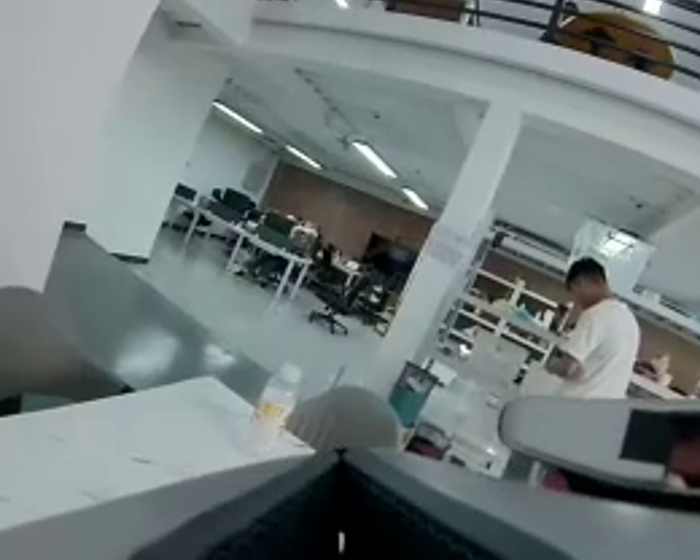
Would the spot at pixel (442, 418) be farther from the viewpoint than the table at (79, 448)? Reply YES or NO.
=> YES.
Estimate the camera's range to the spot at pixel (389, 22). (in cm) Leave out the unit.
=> 256
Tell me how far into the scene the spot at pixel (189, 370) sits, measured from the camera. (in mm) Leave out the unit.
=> 2636
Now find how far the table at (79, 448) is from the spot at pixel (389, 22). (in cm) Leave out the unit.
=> 299
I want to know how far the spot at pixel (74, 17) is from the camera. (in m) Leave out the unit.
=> 0.93
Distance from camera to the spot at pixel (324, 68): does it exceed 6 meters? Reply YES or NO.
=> NO.
